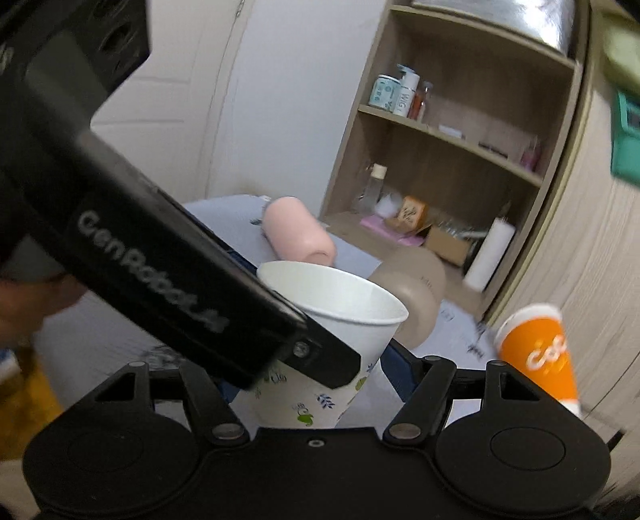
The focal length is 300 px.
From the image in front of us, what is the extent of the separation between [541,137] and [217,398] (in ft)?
3.137

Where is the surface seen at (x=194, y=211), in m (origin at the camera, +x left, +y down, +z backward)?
(0.180, -0.072, -0.401)

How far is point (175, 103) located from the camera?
1073 millimetres

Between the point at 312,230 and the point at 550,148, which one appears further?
the point at 550,148

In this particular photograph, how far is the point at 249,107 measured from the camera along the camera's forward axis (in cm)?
124.3

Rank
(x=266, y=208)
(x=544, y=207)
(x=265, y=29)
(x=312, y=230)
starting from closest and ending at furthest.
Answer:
(x=312, y=230)
(x=266, y=208)
(x=544, y=207)
(x=265, y=29)

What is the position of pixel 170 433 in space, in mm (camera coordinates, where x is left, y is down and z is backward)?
(31, 36, -49)

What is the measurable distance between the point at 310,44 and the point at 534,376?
4.285ft

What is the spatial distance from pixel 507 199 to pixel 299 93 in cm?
88.9

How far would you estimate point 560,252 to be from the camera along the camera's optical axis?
43.9cm

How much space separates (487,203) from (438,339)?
2.185ft

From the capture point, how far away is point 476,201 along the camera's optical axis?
800 millimetres

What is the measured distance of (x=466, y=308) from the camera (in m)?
0.602

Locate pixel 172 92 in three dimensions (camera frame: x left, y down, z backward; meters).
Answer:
(0.623, -0.729, -1.024)

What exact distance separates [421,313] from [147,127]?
4.216ft

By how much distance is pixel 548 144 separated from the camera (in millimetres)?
533

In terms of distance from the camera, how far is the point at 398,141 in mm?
879

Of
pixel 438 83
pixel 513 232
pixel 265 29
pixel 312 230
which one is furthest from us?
pixel 265 29

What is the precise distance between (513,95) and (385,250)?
0.624 m

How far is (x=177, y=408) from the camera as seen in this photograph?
14.5cm

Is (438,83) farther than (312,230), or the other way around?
(438,83)

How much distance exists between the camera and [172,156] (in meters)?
1.203

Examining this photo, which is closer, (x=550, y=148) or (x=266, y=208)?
(x=266, y=208)
